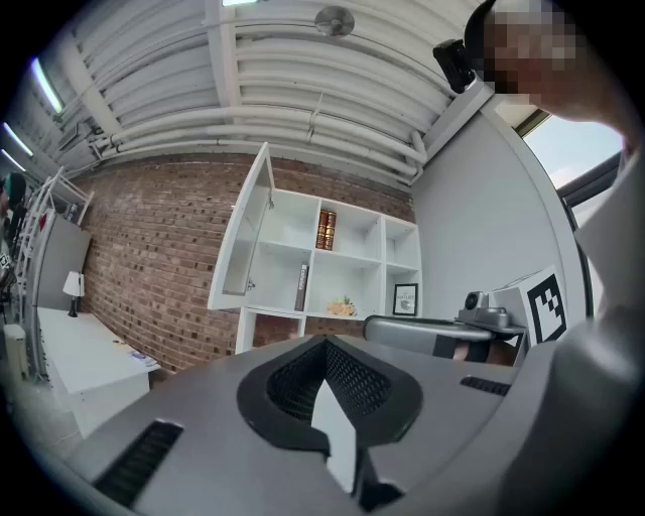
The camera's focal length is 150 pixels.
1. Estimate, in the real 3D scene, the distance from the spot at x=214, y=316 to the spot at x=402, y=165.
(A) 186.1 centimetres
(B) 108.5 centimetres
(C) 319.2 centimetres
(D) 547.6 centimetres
A
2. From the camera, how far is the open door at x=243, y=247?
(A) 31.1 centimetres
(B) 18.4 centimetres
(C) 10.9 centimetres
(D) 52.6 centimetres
D
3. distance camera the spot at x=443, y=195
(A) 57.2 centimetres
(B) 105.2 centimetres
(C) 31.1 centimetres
B
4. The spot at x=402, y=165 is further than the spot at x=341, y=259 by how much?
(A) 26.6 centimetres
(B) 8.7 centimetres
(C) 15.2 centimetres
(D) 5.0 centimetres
A
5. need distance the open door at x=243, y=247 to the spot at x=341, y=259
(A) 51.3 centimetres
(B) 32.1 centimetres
A
